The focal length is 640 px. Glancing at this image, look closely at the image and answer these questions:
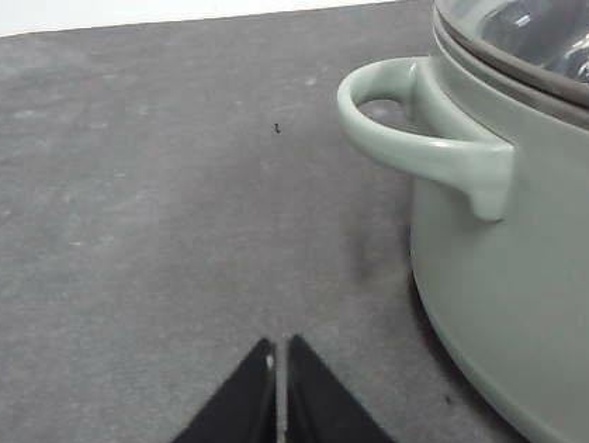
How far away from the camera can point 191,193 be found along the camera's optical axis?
1.355 feet

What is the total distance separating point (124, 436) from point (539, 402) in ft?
0.524

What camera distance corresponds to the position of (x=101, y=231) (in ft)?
1.267

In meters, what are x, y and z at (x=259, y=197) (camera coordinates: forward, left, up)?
(0.403, 0.022, 0.015)

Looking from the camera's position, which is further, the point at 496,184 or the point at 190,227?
the point at 190,227

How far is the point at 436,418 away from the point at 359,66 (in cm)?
38.7

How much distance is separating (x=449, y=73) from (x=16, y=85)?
525 mm

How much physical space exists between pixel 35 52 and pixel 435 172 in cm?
63.0

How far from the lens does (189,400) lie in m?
0.275

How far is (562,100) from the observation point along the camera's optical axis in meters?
0.158

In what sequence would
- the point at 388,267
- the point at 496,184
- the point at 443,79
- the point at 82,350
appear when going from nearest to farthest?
the point at 496,184, the point at 443,79, the point at 82,350, the point at 388,267

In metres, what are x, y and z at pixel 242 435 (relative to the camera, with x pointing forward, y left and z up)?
(0.090, 0.007, -0.030)

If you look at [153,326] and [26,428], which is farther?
[153,326]

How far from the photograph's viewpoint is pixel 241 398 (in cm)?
10.1

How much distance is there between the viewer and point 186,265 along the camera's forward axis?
35.2 cm

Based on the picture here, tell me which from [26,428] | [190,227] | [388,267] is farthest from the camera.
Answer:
[190,227]

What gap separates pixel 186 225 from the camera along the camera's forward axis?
1.259 ft

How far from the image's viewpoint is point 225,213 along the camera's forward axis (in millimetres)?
392

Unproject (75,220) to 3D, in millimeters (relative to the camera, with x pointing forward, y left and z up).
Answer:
(398, 137, 1)

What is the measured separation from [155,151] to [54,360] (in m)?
0.204

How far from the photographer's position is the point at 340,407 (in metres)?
0.098

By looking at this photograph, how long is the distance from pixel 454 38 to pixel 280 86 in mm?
362

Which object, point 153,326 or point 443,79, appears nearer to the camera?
point 443,79
